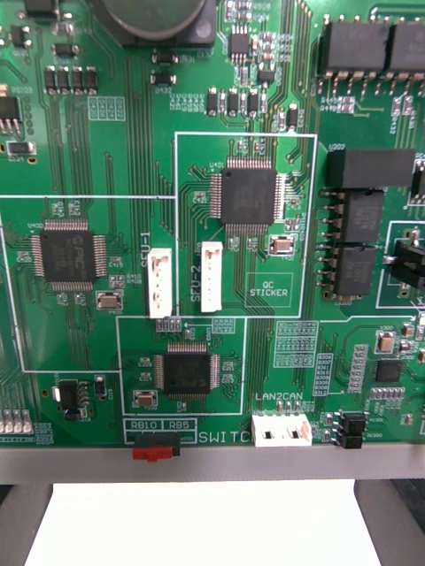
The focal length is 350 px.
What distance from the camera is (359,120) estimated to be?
0.061 m

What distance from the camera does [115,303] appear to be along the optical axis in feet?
0.228

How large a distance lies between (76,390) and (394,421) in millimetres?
72

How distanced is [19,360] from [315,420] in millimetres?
66

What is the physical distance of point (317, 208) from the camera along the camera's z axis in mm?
65

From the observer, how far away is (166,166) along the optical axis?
0.205 ft

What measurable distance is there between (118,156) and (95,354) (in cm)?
4.0

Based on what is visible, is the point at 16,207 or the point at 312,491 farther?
the point at 312,491

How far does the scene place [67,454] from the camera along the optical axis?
3.16 inches

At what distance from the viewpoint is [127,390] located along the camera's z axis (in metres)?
0.075

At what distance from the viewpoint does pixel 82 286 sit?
68 mm

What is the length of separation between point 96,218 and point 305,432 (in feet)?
0.204

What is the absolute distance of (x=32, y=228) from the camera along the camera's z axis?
65mm

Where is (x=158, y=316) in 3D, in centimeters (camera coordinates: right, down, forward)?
(-0.9, 0.6, 6.6)

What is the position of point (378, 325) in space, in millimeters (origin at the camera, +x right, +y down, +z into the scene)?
(36, 9, 73)

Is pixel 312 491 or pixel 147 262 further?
pixel 312 491

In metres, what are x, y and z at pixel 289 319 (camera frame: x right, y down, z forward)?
(0.017, 0.007, 0.072)

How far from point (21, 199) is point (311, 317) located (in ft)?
0.198

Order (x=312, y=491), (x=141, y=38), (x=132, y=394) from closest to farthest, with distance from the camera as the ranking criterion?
(x=141, y=38)
(x=132, y=394)
(x=312, y=491)

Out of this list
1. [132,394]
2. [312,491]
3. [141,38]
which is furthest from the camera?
[312,491]

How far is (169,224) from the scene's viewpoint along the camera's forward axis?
6.5 cm

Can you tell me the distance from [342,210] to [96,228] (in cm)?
4.5

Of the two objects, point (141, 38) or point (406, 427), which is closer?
point (141, 38)
